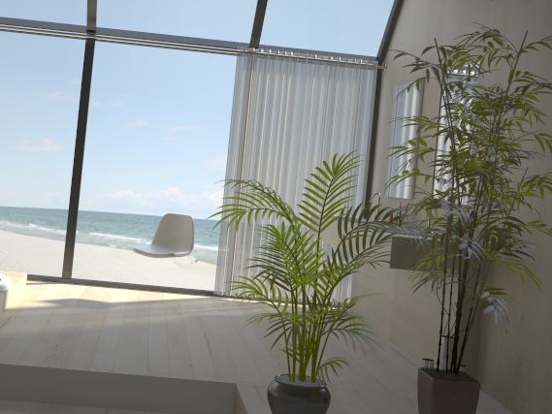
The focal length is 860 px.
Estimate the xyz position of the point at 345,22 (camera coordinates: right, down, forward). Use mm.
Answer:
(1400, -3706, 17239)

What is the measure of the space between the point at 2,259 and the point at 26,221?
874 millimetres

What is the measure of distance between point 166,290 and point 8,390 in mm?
3092

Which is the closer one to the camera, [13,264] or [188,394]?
[188,394]

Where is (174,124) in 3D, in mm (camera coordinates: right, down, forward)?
(-2072, -1677, 17312)

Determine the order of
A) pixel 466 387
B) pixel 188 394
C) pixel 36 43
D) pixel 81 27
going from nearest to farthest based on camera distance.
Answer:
pixel 466 387
pixel 188 394
pixel 81 27
pixel 36 43

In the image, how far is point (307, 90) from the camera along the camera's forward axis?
23.6ft

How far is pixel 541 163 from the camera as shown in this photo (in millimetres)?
4265

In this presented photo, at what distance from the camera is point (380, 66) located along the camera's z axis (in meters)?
7.24

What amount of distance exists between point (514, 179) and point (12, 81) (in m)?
13.7

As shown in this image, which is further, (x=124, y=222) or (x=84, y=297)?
(x=124, y=222)

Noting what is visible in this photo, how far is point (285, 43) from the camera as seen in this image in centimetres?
1734

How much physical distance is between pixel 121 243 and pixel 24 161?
255 cm

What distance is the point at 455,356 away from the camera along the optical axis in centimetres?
375

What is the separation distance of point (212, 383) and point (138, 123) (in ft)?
44.1

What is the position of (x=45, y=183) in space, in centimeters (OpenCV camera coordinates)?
(-461, -46, 1684)

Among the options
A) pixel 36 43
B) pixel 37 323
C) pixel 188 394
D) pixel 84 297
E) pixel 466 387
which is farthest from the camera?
pixel 36 43

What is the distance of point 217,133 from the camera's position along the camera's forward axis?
17.4 metres

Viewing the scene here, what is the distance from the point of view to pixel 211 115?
1737cm

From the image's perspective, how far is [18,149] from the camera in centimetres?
1663

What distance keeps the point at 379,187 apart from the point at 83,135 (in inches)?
97.9

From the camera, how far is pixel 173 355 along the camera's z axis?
4.76 m

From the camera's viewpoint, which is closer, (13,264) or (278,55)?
(278,55)
